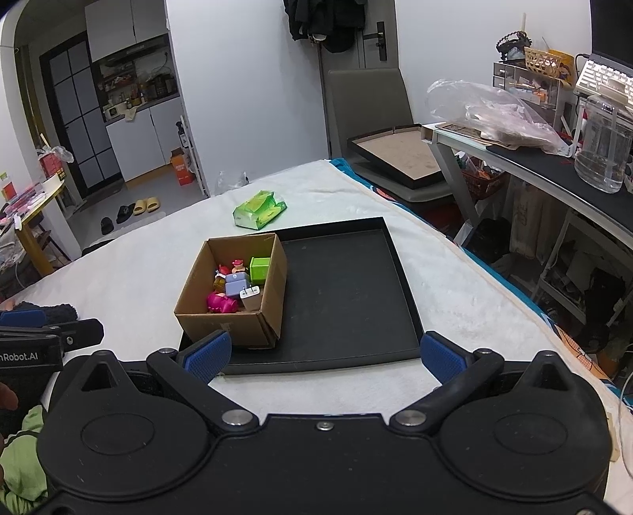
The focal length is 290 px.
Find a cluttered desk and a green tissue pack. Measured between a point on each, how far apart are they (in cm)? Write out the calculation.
Cluttered desk: at (551, 134), depth ≈ 45.8 cm
Green tissue pack: at (259, 209), depth ≈ 78.8 cm
Gap in the image plane ≈ 69.1 cm
Depth gap = 78.8 - 45.8 = 33.0 cm
Total distance = √(gap in the image plane² + depth gap²) = √(69.1² + 33.0²) = 76.6 cm
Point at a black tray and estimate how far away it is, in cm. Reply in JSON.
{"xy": [356, 285], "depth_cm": 56.3}
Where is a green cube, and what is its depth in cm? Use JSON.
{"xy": [259, 267], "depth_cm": 54.3}
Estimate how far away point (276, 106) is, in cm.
169.2
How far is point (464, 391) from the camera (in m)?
0.063
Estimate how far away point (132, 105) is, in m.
2.171
